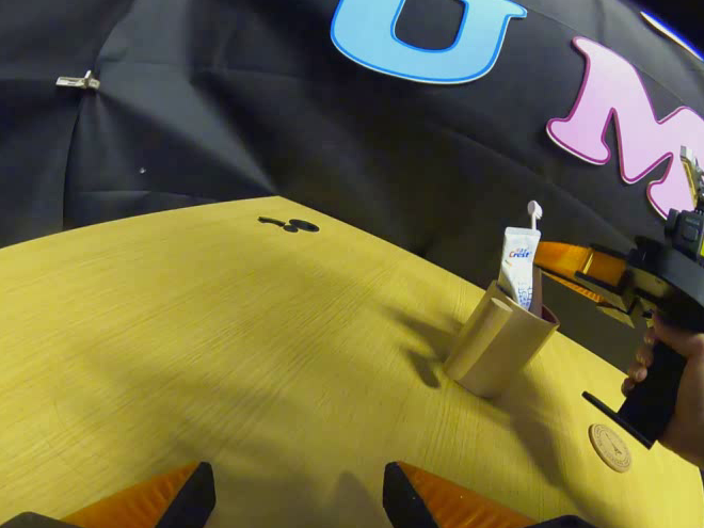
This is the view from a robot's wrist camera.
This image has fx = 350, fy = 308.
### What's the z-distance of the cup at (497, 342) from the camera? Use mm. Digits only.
263

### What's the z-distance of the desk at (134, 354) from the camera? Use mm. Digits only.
176

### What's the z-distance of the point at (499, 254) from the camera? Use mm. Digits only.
563

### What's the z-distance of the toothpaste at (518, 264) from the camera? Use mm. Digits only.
278

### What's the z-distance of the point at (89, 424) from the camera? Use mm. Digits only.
116

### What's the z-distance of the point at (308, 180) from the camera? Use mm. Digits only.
634

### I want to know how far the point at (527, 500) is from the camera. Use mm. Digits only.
173

